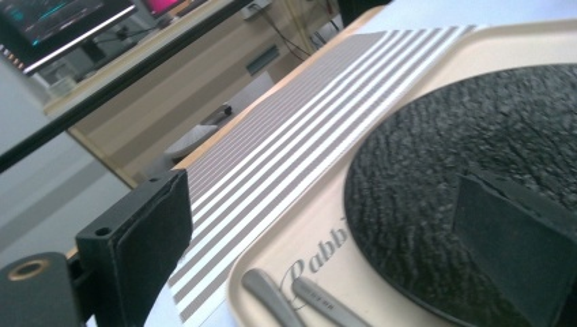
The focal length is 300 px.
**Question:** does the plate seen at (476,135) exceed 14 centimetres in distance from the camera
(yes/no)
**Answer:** Yes.

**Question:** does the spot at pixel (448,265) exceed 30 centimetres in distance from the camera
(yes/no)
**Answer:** No.

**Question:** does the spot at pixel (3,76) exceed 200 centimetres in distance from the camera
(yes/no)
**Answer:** No.

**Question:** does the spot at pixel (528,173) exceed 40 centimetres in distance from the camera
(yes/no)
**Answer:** No.

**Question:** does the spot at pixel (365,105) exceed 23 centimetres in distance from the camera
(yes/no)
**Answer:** Yes.

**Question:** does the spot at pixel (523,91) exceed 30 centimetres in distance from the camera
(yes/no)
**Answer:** No.

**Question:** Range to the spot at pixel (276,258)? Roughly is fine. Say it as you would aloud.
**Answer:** Twenty-three centimetres.

